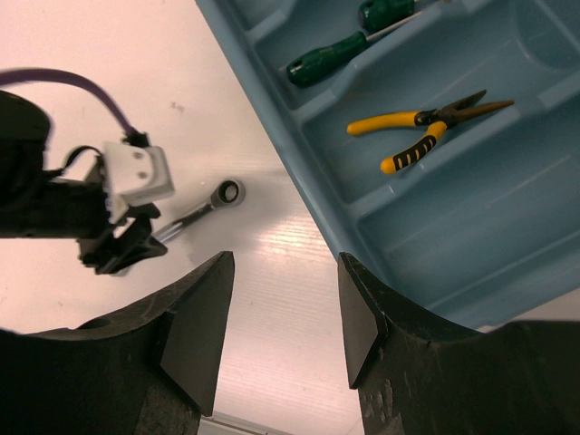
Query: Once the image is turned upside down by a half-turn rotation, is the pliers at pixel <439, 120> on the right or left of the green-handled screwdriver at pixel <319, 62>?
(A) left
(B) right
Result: (A)
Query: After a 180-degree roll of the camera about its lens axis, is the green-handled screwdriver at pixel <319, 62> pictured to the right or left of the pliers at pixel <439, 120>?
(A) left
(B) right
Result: (B)
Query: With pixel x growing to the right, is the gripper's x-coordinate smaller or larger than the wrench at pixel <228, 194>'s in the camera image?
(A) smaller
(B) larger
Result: (B)
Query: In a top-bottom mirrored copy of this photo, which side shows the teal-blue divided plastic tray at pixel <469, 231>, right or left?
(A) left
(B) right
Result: (B)
